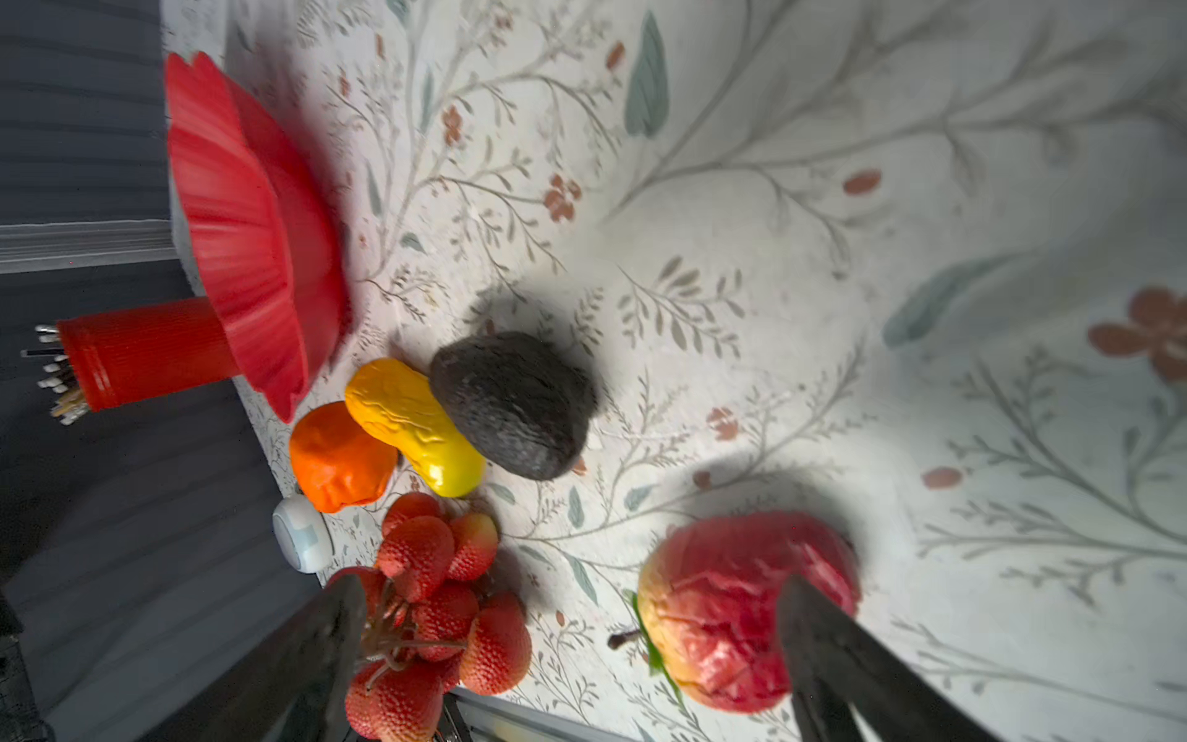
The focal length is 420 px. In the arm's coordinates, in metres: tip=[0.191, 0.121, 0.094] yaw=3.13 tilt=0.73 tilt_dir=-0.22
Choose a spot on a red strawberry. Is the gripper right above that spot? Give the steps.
Red strawberry: pixel (476, 537)
Going straight down, the gripper lands at: (716, 446)
Error right in the image ≈ -0.130 m
Error up in the image ≈ -0.097 m
Image right, in the arm's axes = (cos(yaw), sin(yaw)) = (cos(3.13), sin(3.13)) = (-1.000, 0.012)
Image up, in the arm's axes = (-sin(yaw), cos(yaw)) = (-0.012, -1.000)
Move = error right · image right + error up · image up = -0.130 · (-1.000, 0.012) + (-0.097) · (-0.012, -1.000) = (0.131, 0.095) m
Goal = tip + move = (0.191, 0.121) + (0.131, 0.095) = (0.322, 0.216) m
Length of the move = √(0.131² + 0.095²) = 0.162 m
Lined up (within 0.02 m)? 0.162 ≥ 0.02, so no
